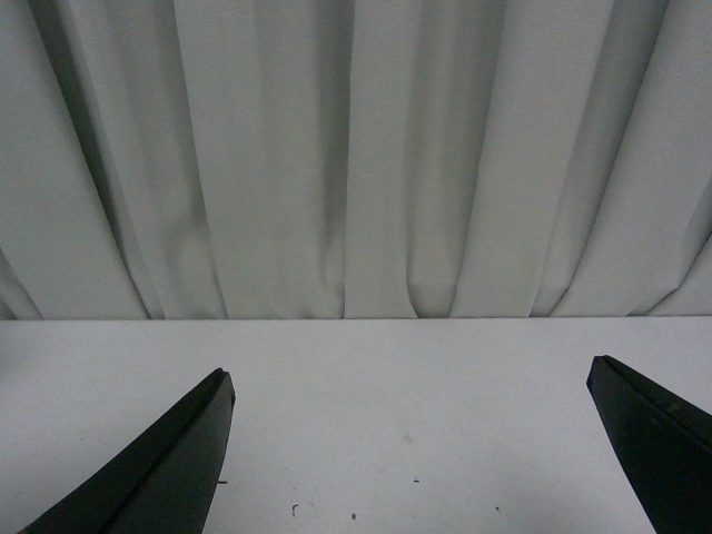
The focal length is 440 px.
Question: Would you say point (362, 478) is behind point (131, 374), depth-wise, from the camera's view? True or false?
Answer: false

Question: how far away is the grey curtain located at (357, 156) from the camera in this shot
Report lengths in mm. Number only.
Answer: 402

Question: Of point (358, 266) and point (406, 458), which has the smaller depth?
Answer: point (406, 458)

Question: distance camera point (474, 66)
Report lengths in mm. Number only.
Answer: 380

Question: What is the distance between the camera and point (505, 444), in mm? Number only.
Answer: 397

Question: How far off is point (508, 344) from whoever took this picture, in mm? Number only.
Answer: 515

